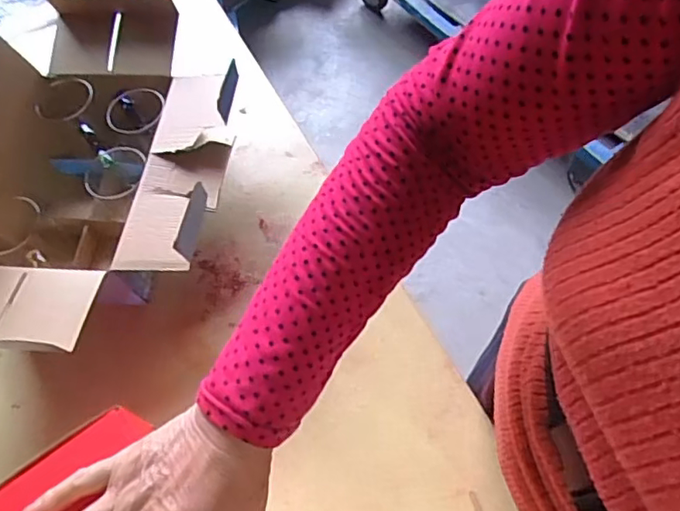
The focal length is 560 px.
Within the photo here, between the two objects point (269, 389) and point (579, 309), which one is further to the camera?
point (269, 389)

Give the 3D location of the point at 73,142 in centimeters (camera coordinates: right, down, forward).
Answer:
(-38.3, -16.4, 80.9)

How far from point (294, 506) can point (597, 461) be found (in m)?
0.386

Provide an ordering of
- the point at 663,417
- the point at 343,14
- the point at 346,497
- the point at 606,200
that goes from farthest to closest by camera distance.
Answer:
the point at 343,14
the point at 346,497
the point at 606,200
the point at 663,417

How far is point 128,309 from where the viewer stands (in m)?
0.718

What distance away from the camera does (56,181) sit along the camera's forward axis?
2.696ft

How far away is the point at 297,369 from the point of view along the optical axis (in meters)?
0.352

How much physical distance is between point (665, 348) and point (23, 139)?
0.771 meters

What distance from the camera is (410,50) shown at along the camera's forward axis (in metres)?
1.829

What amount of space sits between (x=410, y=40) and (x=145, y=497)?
1.732 m

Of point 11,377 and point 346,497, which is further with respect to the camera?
point 11,377

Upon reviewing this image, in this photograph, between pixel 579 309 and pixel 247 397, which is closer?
pixel 579 309

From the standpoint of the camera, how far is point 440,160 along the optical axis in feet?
1.137

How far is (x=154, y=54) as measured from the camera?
78.5 cm

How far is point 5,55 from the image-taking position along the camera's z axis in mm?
725

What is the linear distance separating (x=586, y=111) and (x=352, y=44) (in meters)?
1.729

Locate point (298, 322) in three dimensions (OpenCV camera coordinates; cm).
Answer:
(-2.5, 4.0, 35.0)

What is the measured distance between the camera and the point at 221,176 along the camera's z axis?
721mm

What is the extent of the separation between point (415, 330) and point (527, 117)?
42.6 centimetres

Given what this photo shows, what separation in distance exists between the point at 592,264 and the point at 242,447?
0.744ft

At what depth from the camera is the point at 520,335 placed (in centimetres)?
43.6

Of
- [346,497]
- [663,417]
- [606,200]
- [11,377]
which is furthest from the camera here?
[11,377]

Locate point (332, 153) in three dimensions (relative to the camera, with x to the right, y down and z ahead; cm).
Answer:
(-2.1, -31.4, 170.2)
